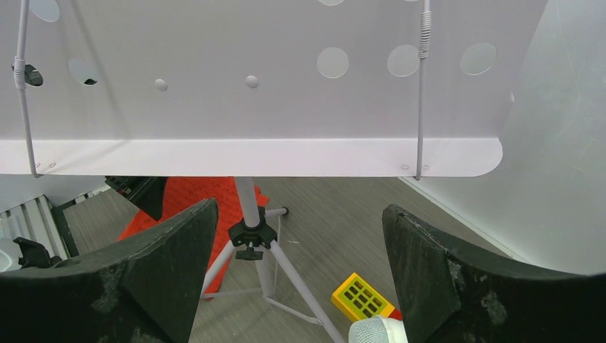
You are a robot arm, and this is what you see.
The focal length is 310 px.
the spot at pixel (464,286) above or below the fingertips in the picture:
below
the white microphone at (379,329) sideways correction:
7.9 cm to the right
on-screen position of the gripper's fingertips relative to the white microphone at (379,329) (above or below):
above
